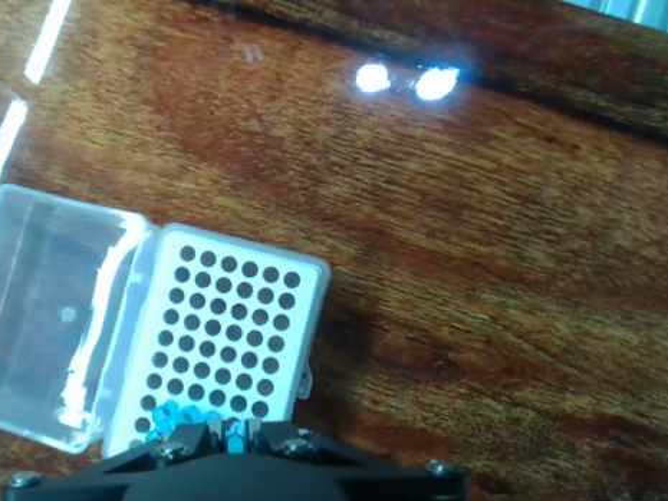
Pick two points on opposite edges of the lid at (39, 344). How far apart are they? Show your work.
Actual size ≈ 13.5 cm
Edges: (15, 432), (78, 202)
Apparent size = √((78 - 15)² + (432 - 202)²) = 238 px
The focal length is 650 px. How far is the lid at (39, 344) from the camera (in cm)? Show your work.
Distance from the camera = focal length × actual size / apparent size = 650 × 13.5 / 238 = 36.9 cm
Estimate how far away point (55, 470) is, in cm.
36.7
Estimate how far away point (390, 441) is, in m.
0.357
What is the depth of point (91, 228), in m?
0.375
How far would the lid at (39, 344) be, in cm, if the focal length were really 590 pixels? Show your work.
Distance from the camera = focal length × actual size / apparent size = 590 × 13.5 / 238 = 33.5 cm
